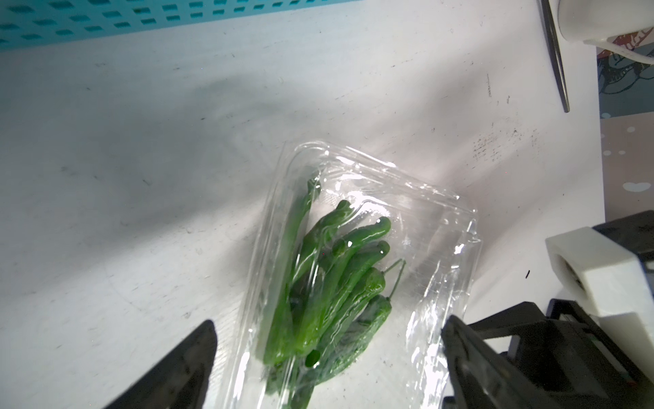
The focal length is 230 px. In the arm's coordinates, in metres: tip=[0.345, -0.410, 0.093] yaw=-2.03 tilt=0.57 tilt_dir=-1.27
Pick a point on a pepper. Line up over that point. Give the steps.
Pepper: at (325, 277)
Going straight down, the gripper lands at: (295, 287)
Gap right in the picture: about 0.017 m
Gap up in the picture: about 0.004 m
Picture right, in the arm's axes = (cos(yaw), sin(yaw)) = (cos(-2.03), sin(-2.03)) = (-0.443, -0.896)
Picture up, in the arm's axes = (-sin(yaw), cos(yaw)) = (0.896, -0.443)
Move = gap right * picture right + gap up * picture up = 0.017 * (-0.443, -0.896) + 0.004 * (0.896, -0.443) = (-0.004, -0.017) m
New position = tip + move = (0.345, -0.410) + (-0.004, -0.017) = (0.341, -0.427) m
Length of the move = sqrt((-0.004)^2 + (-0.017)^2) = 0.017 m
Lined up before moving (within 0.02 m)? 0.017 < 0.02, so yes
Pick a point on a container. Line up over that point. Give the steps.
Container: at (396, 375)
Going straight down, the gripper lands at: (295, 287)
Gap right in the picture: about 0.108 m
Gap up in the picture: about -0.116 m
Picture right, in the arm's axes = (cos(yaw), sin(yaw)) = (cos(-2.03), sin(-2.03)) = (-0.443, -0.896)
Picture up, in the arm's axes = (-sin(yaw), cos(yaw)) = (0.896, -0.443)
Move = gap right * picture right + gap up * picture up = 0.108 * (-0.443, -0.896) + (-0.116) * (0.896, -0.443) = (-0.152, -0.045) m
New position = tip + move = (0.345, -0.410) + (-0.152, -0.045) = (0.193, -0.455) m
Length of the move = sqrt((-0.152)^2 + (-0.045)^2) = 0.159 m
Lined up before moving (within 0.02 m)? 0.159 >= 0.02, so no
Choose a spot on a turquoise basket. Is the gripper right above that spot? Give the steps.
Turquoise basket: at (69, 17)
Going straight down, the gripper lands at: (295, 287)
Gap right in the picture: about -0.090 m
Gap up in the picture: about 0.118 m
Picture right, in the arm's axes = (cos(yaw), sin(yaw)) = (cos(-2.03), sin(-2.03)) = (-0.443, -0.896)
Picture up, in the arm's axes = (-sin(yaw), cos(yaw)) = (0.896, -0.443)
Move = gap right * picture right + gap up * picture up = -0.090 * (-0.443, -0.896) + 0.118 * (0.896, -0.443) = (0.146, 0.028) m
New position = tip + move = (0.345, -0.410) + (0.146, 0.028) = (0.491, -0.382) m
Length of the move = sqrt(0.146^2 + 0.028^2) = 0.149 m
Lined up (within 0.02 m)? 0.149 >= 0.02, so no
